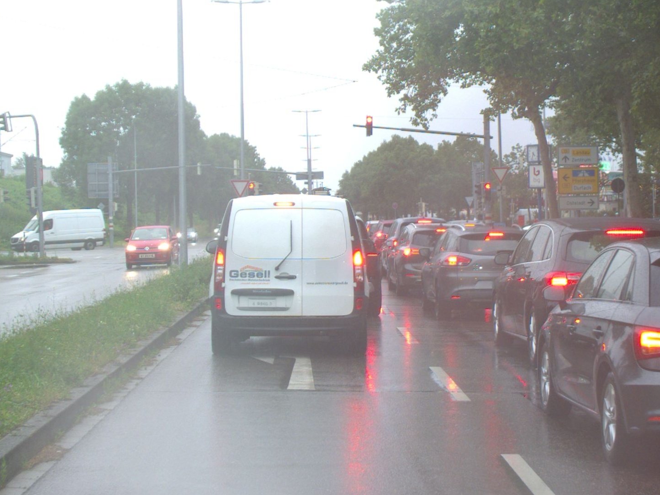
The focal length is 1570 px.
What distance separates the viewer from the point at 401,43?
203 feet

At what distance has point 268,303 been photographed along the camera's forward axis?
17021 mm

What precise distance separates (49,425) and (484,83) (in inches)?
2273

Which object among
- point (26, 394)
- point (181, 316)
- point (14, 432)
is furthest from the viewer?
point (181, 316)

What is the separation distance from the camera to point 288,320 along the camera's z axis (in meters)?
17.0

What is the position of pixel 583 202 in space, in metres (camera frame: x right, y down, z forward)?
(8.92, -1.59, 55.55)

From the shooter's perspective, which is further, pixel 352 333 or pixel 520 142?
pixel 520 142

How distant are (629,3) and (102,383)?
23123 millimetres

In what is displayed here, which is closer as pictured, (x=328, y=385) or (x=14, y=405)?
(x=14, y=405)

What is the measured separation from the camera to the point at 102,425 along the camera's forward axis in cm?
1148

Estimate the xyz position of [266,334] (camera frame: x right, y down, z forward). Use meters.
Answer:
(-0.72, 0.98, 17.81)

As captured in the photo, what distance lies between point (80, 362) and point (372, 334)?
16.3 ft

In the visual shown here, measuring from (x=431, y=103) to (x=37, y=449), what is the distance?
2152 inches

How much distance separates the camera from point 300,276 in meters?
17.0

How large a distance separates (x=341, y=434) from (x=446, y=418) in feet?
16.5

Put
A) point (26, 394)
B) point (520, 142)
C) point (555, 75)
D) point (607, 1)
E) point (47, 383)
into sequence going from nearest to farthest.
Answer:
point (26, 394) → point (47, 383) → point (607, 1) → point (555, 75) → point (520, 142)

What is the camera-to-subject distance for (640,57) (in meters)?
40.7

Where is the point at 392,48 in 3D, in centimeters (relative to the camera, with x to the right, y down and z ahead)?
(246, -776, 6180)

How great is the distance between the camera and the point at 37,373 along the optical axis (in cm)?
1282

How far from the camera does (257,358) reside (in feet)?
55.8

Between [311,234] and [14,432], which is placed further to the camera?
[311,234]

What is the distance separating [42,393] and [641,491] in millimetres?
4914

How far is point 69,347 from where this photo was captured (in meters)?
14.8
